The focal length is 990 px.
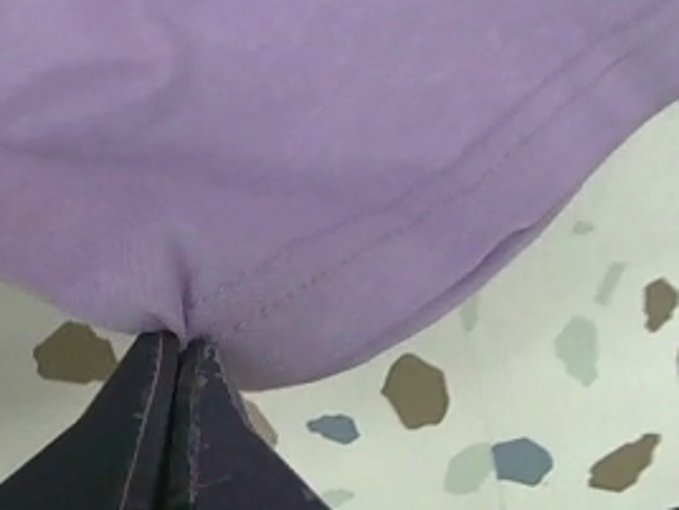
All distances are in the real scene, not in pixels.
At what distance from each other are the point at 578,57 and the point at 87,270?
0.113 m

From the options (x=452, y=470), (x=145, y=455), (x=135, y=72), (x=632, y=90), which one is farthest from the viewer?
(x=452, y=470)

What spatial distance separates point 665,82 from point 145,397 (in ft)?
0.490

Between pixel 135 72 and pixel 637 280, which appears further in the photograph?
pixel 637 280

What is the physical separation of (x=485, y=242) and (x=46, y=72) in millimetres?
99

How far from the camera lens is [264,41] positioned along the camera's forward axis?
0.656 ft

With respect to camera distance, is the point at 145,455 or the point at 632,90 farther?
the point at 632,90

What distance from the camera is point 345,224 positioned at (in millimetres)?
211

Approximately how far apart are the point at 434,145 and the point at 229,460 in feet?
0.416

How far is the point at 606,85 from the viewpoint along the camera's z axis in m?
0.216

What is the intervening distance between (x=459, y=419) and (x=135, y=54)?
4.44 inches

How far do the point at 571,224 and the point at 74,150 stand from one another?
0.111m

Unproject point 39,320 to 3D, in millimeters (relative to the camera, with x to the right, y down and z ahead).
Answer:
(-65, 14, 211)

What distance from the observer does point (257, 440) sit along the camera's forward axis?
0.103m

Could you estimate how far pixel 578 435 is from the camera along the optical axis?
244 mm

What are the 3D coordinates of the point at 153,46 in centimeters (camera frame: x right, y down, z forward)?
(-3.7, -4.2, 19.4)

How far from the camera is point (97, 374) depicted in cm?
21.7

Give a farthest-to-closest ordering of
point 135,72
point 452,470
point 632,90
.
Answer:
1. point 452,470
2. point 632,90
3. point 135,72

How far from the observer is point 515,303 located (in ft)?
0.759

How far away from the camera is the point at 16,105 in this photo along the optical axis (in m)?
0.190

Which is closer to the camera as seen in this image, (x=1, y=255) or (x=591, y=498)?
(x=1, y=255)

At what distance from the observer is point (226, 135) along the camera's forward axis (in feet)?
0.666

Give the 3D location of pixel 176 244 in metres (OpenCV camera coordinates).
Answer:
(-0.034, -0.002, 0.204)
